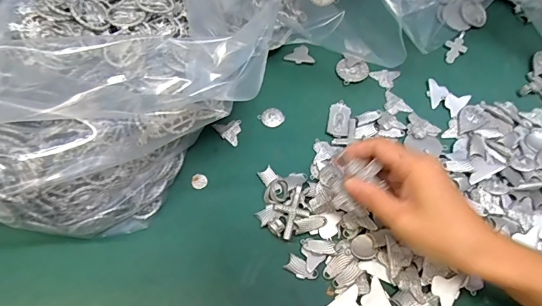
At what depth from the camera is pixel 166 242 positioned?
1.182 ft

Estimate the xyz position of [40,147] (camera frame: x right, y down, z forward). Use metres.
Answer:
(-0.174, -0.004, 0.291)

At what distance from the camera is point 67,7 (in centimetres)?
34.0

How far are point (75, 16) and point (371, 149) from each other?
0.909 feet

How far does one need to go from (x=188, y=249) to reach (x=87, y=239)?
0.093 meters

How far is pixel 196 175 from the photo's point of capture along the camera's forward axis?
1.271ft

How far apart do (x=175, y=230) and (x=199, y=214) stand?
2.6 centimetres

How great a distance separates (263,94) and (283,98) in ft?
0.078

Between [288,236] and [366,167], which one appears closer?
[366,167]

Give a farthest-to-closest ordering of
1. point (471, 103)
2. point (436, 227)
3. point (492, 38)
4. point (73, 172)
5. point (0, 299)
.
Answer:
1. point (492, 38)
2. point (471, 103)
3. point (0, 299)
4. point (73, 172)
5. point (436, 227)

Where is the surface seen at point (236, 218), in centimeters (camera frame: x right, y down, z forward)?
(-3.3, 6.3, 37.0)

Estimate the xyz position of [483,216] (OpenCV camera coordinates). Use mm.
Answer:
(200, 59, 361)

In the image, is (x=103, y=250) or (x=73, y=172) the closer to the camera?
(x=73, y=172)

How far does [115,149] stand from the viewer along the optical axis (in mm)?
314

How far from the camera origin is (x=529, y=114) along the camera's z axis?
42.5 centimetres

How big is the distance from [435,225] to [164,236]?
0.776ft

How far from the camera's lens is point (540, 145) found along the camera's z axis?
399mm

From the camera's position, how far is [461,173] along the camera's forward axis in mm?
380

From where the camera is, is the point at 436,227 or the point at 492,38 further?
the point at 492,38

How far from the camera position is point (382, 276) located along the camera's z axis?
0.340m

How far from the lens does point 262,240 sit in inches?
14.11

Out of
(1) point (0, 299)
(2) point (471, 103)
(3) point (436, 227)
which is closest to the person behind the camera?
(3) point (436, 227)

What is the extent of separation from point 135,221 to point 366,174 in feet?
0.715
